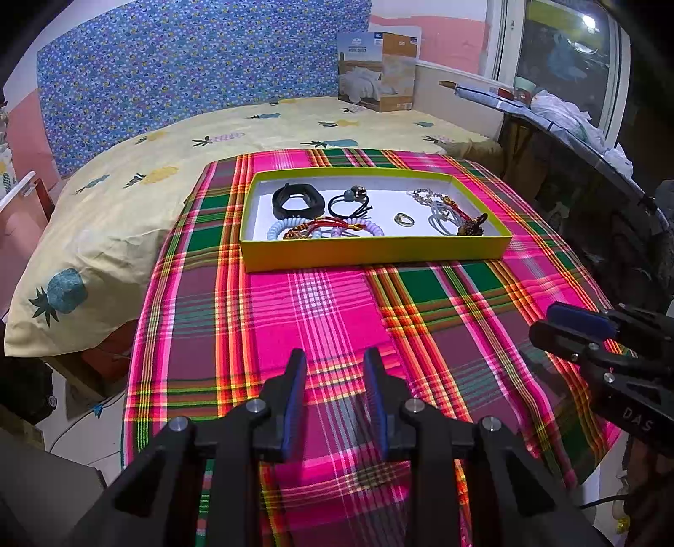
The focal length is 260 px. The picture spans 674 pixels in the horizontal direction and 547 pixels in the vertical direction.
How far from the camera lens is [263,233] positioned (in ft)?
0.840

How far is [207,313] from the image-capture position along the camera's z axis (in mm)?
186

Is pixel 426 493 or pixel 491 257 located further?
pixel 491 257

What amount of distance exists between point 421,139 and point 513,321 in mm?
873

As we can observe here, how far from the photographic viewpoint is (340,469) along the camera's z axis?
12.2 centimetres

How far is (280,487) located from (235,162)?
45.4 cm

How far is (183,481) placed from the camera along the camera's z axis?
0.046 meters

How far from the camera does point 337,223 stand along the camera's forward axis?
0.248 m

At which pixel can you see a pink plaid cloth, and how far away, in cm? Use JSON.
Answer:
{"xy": [337, 306], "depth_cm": 20.0}

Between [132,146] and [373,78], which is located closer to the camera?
[132,146]

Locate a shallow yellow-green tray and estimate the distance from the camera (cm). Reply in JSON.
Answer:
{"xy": [374, 251], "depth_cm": 21.9}

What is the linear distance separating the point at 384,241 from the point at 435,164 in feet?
1.128

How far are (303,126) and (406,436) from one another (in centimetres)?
103.9

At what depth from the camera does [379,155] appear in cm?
43.5

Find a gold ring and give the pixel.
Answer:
(404, 219)

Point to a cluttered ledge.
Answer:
[547,110]

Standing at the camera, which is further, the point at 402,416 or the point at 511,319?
the point at 511,319

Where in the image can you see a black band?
(297, 201)

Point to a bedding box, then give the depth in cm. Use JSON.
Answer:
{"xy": [376, 71], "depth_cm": 103.0}

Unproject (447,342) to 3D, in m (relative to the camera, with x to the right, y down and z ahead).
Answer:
(0.088, 0.041, 0.184)

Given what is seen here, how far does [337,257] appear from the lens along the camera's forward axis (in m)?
0.218

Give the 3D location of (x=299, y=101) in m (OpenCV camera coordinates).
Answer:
(-0.199, -1.092, 1.209)

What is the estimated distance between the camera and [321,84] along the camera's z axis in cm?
125.6
